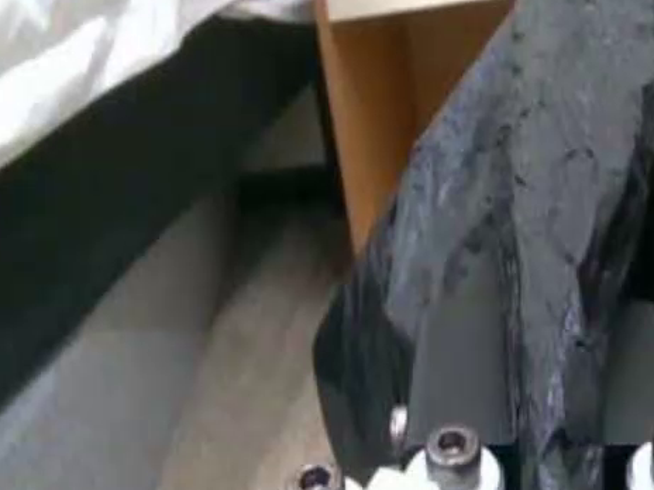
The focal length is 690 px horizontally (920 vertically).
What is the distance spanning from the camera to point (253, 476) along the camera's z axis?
2.270 ft

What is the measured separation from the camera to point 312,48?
3.102 ft

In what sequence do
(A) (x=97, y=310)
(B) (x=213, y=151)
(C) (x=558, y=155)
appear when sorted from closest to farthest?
(C) (x=558, y=155) < (A) (x=97, y=310) < (B) (x=213, y=151)

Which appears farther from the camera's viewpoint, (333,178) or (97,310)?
(333,178)

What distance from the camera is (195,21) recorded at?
59.4 centimetres

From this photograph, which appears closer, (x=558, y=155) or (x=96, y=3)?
(x=558, y=155)

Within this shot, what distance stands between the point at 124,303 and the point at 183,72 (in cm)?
16.4

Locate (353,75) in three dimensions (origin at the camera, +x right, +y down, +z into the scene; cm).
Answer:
(3.3, -14.6, 81.7)

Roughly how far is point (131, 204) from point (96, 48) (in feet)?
0.454

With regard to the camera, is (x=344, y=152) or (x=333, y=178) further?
(x=333, y=178)

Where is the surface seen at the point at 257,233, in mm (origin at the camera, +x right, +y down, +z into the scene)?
(-104, -13, 1141)

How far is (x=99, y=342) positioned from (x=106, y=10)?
0.216m

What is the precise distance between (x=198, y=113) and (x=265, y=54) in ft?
0.503

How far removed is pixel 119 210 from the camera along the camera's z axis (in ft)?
1.943

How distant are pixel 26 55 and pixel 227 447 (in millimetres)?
391

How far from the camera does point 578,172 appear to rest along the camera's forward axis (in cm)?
11.7

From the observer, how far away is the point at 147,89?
1.989 ft

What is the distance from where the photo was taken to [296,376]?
31.60 inches

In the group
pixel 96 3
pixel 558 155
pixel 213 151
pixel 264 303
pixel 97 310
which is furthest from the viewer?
pixel 264 303

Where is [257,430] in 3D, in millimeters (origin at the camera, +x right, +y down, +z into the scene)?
(-70, 146, 747)

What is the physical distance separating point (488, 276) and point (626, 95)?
0.037m

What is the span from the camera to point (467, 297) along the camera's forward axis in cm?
12.8

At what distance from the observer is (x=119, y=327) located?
2.142ft
